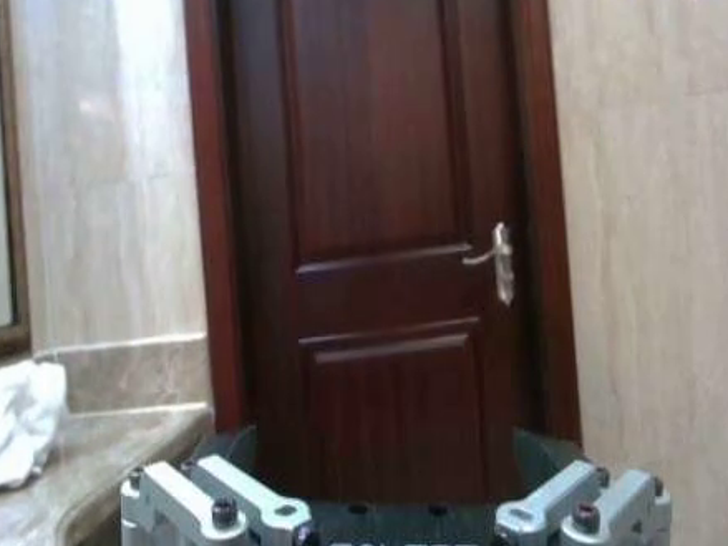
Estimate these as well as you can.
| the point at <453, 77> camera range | 1.3 m |
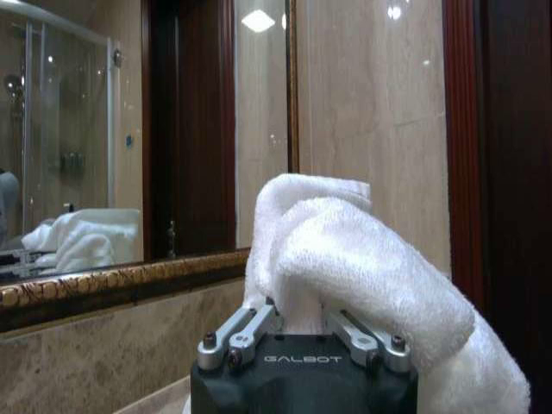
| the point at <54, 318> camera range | 0.4 m |
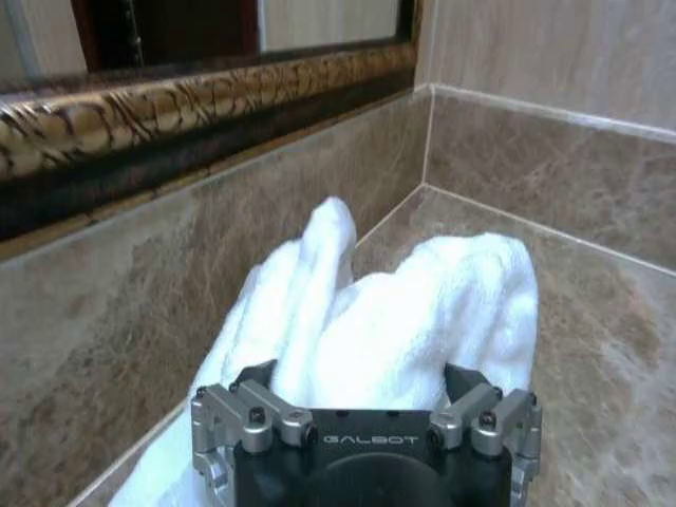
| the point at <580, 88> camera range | 0.4 m |
